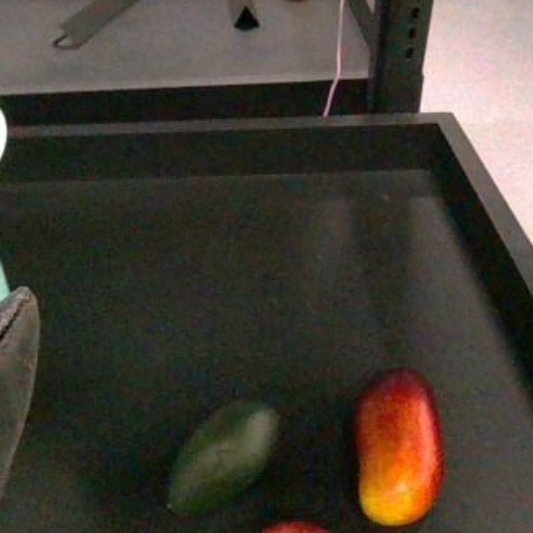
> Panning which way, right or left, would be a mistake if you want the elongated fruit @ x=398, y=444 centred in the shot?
Left.
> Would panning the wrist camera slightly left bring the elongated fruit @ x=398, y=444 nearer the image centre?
No.
